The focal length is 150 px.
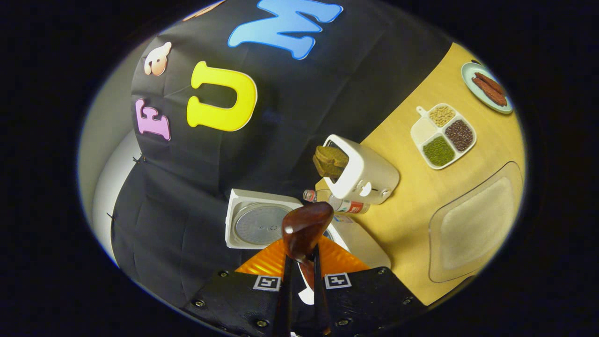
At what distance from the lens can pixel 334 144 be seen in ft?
1.444

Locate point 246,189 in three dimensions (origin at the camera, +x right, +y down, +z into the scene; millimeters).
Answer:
(-321, 120, 866)

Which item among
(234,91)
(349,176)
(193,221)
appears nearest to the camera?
(349,176)

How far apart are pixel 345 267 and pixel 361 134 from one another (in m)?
0.604

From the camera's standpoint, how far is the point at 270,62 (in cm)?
36.1

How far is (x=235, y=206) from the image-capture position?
1.135 ft

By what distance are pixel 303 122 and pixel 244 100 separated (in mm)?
246

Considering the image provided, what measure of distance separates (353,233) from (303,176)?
478mm

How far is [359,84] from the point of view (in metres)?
0.411

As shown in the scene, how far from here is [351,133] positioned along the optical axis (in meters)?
0.579

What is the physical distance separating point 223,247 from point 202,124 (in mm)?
822

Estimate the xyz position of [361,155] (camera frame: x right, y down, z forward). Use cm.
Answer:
(14.0, -4.1, 31.9)

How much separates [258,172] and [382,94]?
70.2 centimetres

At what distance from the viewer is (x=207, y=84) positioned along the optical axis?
0.391 m

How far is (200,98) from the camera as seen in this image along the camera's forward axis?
0.430 m

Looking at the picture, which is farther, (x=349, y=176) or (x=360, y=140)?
(x=360, y=140)

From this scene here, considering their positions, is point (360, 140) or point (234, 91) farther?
point (360, 140)

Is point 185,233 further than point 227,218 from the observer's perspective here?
Yes

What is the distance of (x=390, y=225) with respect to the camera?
0.347m

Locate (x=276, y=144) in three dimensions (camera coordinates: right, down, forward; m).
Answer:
(-0.100, -0.131, 0.634)

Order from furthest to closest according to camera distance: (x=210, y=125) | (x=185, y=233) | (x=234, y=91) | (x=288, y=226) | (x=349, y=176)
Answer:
1. (x=185, y=233)
2. (x=210, y=125)
3. (x=234, y=91)
4. (x=349, y=176)
5. (x=288, y=226)

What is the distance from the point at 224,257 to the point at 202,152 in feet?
2.363

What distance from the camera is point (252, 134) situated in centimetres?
59.2
